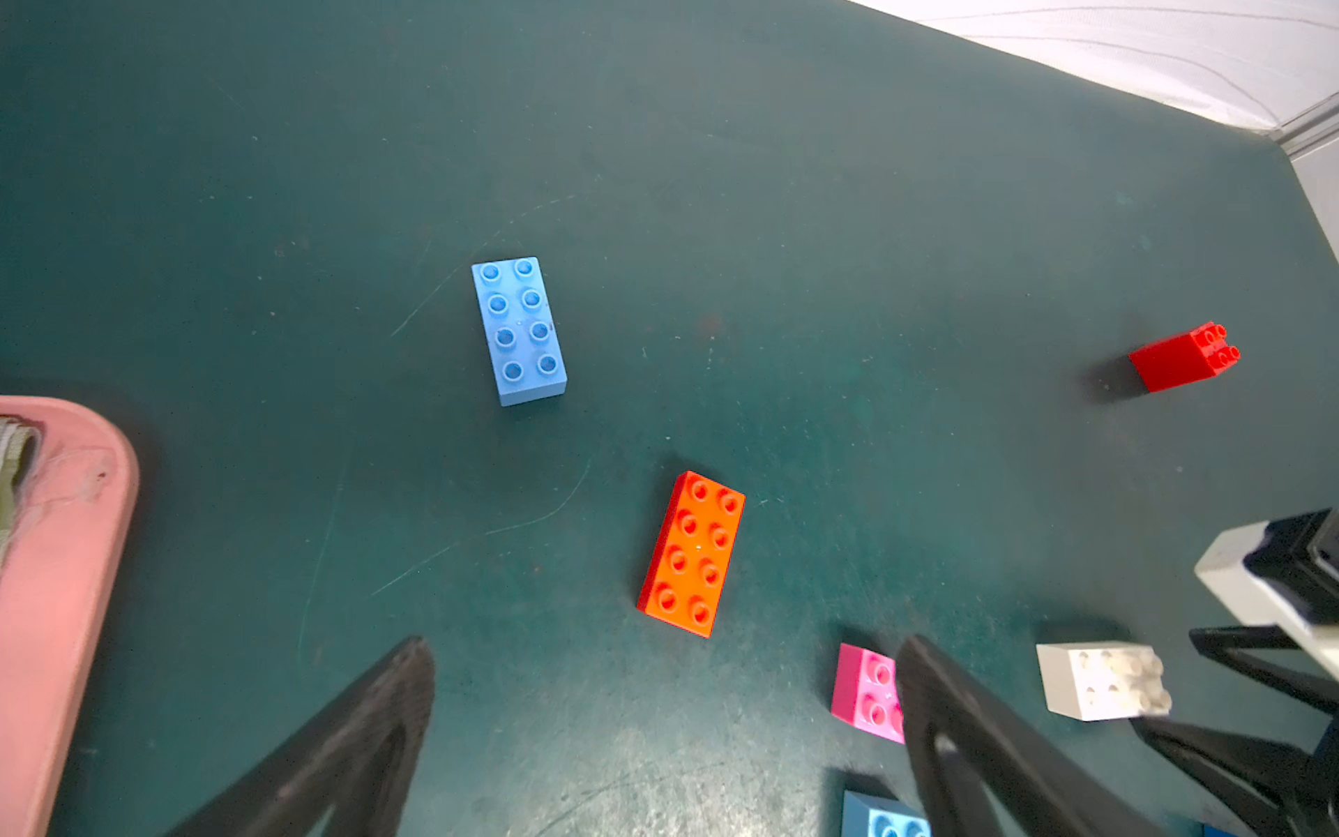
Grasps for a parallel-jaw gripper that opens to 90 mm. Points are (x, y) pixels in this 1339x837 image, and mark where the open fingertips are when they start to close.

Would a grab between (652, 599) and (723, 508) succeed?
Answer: No

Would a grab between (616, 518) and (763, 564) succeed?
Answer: Yes

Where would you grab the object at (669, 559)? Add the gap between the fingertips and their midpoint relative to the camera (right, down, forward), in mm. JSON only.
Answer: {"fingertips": [[637, 530], [739, 572]], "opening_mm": 54, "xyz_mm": [12, 64, 226]}

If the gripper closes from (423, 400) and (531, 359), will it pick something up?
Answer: No

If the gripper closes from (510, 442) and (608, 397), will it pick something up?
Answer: No

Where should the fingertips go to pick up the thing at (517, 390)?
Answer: [[463, 345], [572, 325]]

